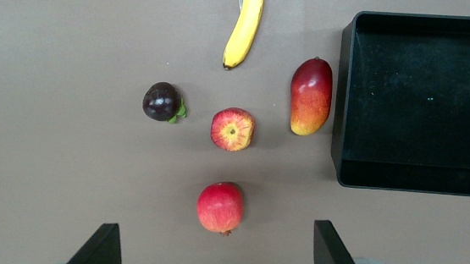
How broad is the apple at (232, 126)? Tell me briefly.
Best guess: 65 mm.
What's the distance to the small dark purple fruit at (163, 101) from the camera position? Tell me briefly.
Its depth is about 504 mm.
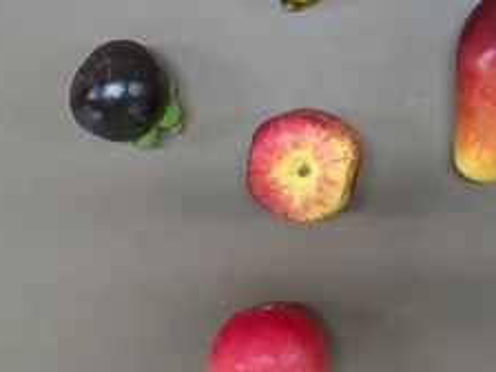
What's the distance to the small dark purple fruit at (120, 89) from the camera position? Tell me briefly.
Its depth is about 505 mm.
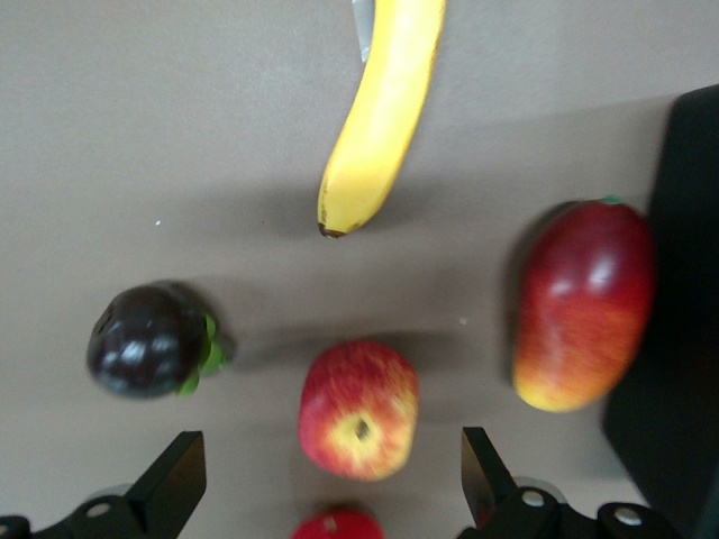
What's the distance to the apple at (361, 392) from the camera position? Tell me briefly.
Its depth is about 220 mm.
